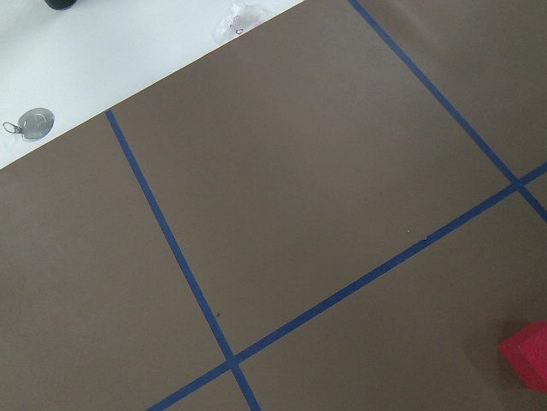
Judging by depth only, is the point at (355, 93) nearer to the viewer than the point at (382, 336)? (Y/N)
N
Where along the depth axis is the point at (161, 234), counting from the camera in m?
approx. 0.520 metres
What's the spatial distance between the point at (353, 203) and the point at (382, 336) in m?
approx. 0.161 metres
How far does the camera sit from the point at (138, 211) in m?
approx. 0.534 metres
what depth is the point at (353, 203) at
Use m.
approx. 0.503 metres
